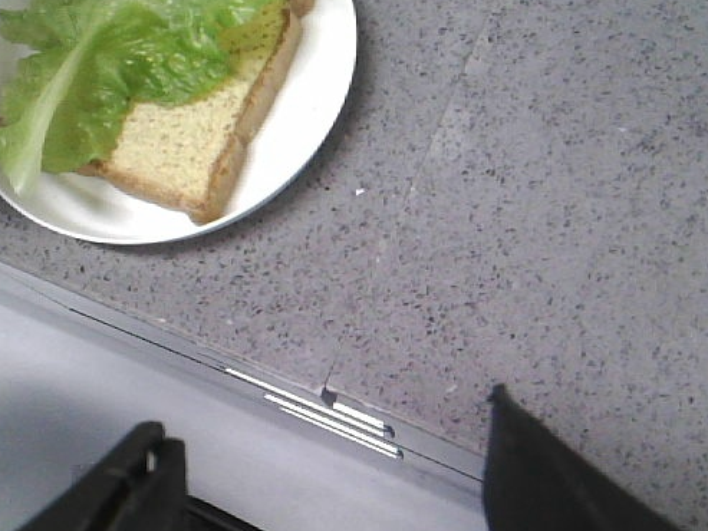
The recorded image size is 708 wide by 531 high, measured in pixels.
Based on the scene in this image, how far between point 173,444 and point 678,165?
26.1 cm

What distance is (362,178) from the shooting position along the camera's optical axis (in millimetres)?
312

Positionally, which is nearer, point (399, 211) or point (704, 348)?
point (704, 348)

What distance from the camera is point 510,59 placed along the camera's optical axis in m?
0.33

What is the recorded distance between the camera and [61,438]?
3.702ft

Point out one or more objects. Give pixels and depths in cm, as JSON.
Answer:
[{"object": "lettuce", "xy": [137, 33], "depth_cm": 30.3}]

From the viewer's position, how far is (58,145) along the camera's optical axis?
0.29 m

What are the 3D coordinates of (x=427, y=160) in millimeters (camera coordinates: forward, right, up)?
(312, 32, 46)

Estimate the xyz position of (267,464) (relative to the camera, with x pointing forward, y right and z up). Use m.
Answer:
(1.092, -0.134, -0.309)

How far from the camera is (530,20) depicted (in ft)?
1.08

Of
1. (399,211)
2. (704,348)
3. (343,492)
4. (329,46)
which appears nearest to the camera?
(704,348)

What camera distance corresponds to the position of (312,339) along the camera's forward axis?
29.0 centimetres

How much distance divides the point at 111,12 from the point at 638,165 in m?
0.23

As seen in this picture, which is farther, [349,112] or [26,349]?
[26,349]

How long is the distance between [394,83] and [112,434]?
3.164ft

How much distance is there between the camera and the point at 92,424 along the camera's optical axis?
113.2 cm

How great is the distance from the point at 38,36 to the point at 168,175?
9.2cm

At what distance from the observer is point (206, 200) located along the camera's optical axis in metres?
0.29
